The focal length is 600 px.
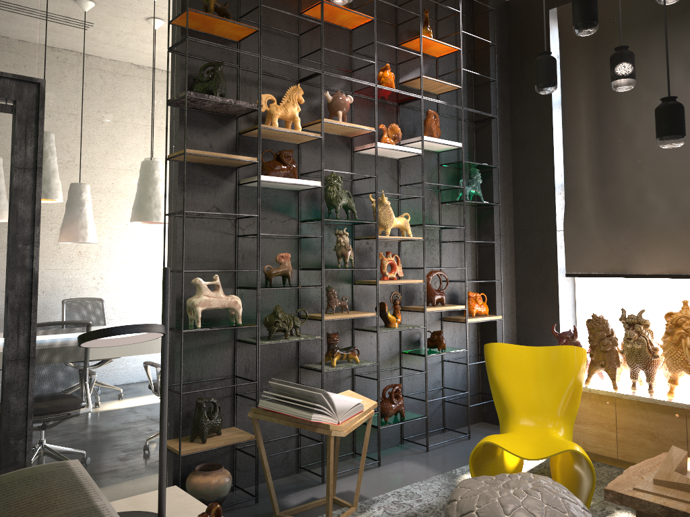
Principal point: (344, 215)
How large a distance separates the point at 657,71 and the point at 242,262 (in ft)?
11.4

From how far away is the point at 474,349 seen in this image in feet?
17.6

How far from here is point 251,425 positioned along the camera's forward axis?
3.86m

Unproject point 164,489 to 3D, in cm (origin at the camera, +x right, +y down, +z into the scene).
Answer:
(-42, 64, 140)

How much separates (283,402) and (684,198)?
3.30m

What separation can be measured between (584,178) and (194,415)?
362cm

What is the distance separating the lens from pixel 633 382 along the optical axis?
13.5ft

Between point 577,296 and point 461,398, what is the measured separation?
54.3 inches

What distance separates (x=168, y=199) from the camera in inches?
144

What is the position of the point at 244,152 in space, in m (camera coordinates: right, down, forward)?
(-0.67, -0.42, 3.96)

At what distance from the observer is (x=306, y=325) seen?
4191 mm

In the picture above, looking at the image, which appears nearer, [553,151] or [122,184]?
[122,184]

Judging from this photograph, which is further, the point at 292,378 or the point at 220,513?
the point at 292,378

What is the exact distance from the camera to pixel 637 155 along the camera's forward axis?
469 centimetres

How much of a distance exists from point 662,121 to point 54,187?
3.10 metres

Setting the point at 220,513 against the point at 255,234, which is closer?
the point at 220,513

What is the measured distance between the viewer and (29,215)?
10.4 ft

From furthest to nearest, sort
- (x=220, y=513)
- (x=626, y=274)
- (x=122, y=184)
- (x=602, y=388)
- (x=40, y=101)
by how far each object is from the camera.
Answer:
1. (x=626, y=274)
2. (x=602, y=388)
3. (x=122, y=184)
4. (x=40, y=101)
5. (x=220, y=513)

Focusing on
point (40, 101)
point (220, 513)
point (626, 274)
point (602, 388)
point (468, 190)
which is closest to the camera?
point (220, 513)

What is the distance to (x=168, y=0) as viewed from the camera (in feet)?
12.1

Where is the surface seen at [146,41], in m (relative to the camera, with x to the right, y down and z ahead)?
(-1.21, -1.06, 3.64)

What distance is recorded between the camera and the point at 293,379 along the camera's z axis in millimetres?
4091

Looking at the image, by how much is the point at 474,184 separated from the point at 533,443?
2.36m
